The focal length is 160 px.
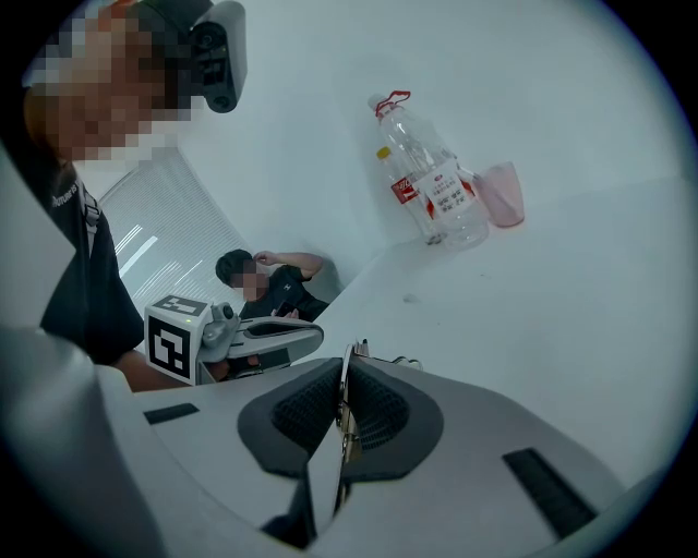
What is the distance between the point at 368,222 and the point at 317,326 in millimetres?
398

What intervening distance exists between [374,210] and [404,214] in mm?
92

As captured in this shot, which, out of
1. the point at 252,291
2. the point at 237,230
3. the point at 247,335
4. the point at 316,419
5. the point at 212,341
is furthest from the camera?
the point at 237,230

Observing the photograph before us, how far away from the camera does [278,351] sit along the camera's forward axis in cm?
15.9

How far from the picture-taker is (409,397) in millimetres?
59

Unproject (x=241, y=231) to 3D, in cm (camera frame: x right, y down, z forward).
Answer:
(-73.9, -31.3, 101.6)

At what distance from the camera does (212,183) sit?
0.879 metres

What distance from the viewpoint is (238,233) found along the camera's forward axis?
102.0cm

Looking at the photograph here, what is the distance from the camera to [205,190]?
89.7cm

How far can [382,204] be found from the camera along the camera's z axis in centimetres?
41.9

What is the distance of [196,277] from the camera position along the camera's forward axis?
90.9 centimetres

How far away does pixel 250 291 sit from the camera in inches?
30.50

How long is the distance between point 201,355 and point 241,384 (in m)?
0.112

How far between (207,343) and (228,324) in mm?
42

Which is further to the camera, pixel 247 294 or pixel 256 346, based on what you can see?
pixel 247 294

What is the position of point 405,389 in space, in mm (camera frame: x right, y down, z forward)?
(26, 51, 64)

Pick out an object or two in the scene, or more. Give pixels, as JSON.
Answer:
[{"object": "pink cup", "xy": [503, 194]}, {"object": "clear bottle", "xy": [436, 179]}]

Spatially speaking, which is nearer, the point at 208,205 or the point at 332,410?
the point at 332,410
